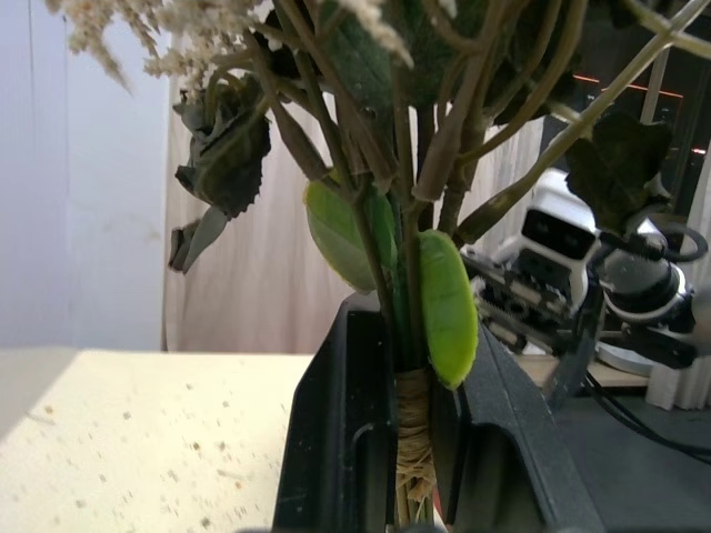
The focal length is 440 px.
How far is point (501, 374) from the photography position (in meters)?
0.069

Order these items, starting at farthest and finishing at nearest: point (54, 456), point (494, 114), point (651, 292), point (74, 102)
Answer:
point (74, 102) → point (54, 456) → point (651, 292) → point (494, 114)

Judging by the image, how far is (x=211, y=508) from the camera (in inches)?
13.92

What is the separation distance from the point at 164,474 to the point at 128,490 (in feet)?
0.101

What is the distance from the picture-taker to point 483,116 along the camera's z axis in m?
0.069

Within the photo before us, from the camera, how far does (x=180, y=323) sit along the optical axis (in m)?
1.031

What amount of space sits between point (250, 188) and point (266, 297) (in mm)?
951

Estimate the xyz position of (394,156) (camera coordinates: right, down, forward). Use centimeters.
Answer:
(0.6, -1.8, 7.1)

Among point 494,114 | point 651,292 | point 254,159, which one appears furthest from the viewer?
point 651,292

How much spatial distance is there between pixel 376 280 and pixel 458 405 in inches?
1.02

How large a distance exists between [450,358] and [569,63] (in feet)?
0.173

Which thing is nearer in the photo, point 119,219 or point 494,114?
point 494,114

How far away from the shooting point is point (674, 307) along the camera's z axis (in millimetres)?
310

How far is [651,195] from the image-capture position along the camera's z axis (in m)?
0.108

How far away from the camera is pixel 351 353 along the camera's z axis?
7.0cm

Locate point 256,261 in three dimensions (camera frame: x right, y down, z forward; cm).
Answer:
(-22.7, -1.8, 100.8)

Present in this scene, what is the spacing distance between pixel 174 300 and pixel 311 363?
1.031 m

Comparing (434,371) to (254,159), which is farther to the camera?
(254,159)

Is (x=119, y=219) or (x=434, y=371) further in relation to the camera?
(x=119, y=219)

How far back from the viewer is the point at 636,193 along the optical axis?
10.9 cm

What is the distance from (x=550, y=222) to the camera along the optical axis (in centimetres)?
24.1

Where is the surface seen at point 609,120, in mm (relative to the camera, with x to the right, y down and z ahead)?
(65, -38, 111)

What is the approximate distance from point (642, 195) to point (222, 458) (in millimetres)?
415
